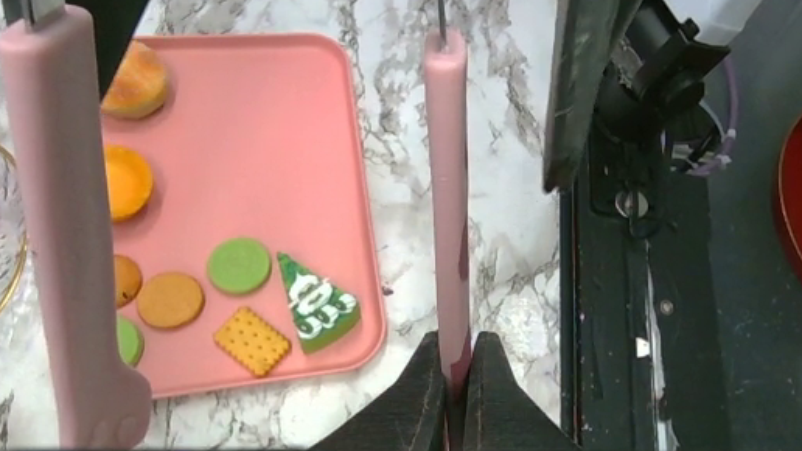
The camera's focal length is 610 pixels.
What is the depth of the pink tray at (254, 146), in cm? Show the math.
Actual span ≈ 18.0 cm
Opposite edges: (127, 221), (366, 187)
Span in pixels = √((366 − 127)² + (221 − 187)²) = 241 px
Distance = focal length × actual span / span in pixels = 610 × 18.0 / 241 = 45.6 cm
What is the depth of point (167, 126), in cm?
48.9
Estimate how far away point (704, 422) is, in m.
0.482
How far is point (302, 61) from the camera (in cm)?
53.9
